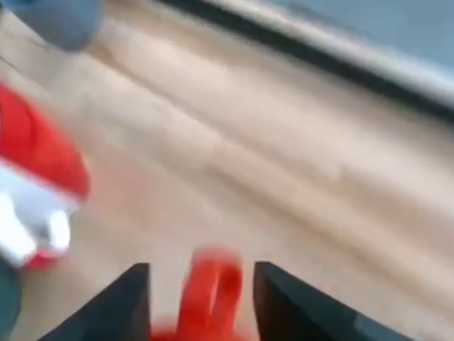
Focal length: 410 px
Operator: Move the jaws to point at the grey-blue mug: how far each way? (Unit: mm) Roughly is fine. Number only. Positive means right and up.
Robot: [-132, 107]
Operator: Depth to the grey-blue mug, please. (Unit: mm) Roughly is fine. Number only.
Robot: 444
